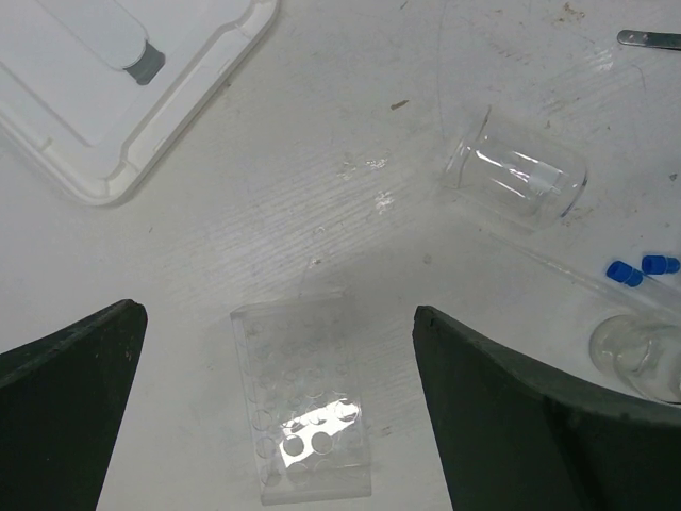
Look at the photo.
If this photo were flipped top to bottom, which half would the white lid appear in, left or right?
left
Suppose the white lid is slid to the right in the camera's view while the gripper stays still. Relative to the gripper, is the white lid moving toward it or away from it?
toward it
